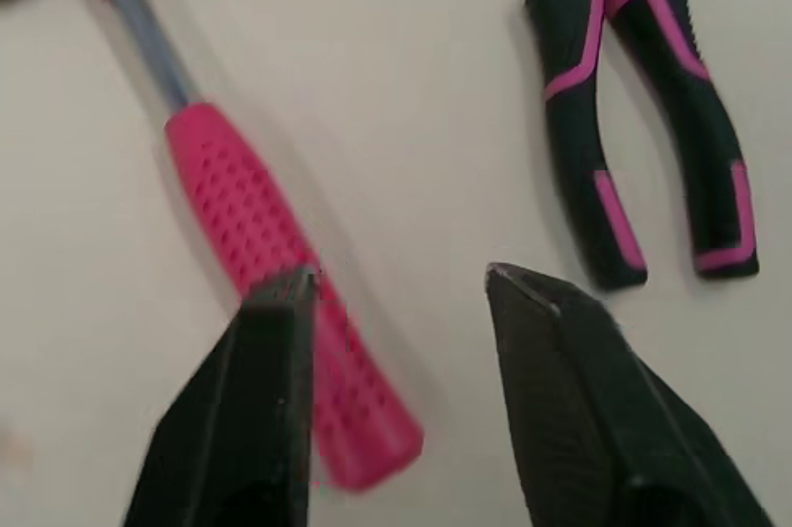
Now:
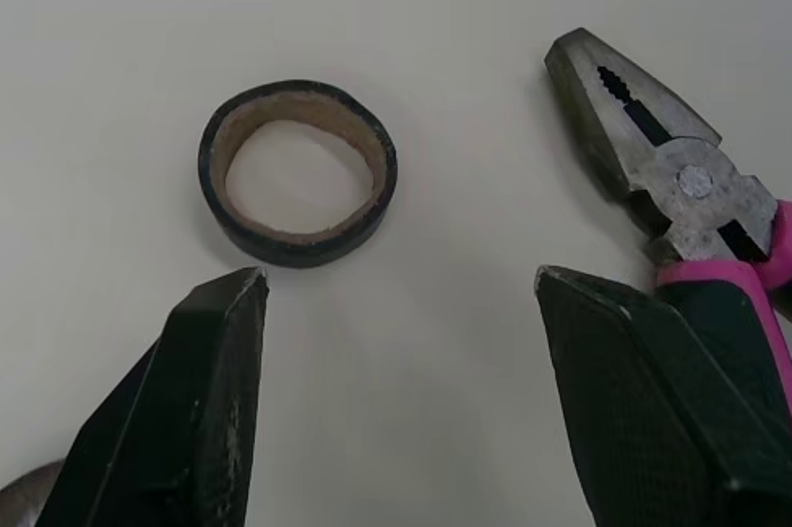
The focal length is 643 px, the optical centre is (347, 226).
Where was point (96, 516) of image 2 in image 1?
on the gripper
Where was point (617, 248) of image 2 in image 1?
out of view
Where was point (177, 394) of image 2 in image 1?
on the gripper
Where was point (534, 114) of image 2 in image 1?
out of view
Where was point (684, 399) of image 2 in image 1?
on the gripper
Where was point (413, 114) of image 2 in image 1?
out of view
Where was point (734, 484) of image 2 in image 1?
on the gripper
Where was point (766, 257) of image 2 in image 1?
out of view
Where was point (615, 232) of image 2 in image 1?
out of view
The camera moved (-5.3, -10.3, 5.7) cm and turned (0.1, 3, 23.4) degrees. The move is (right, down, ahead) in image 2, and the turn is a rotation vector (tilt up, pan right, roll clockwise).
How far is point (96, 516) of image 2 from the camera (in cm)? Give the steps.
In image 1: it moves with the camera, so can't triangulate
Estimated depth ~ 5.7 cm
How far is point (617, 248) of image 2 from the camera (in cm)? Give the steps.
In image 1: out of view, so can't triangulate
Estimated depth ~ 14.7 cm
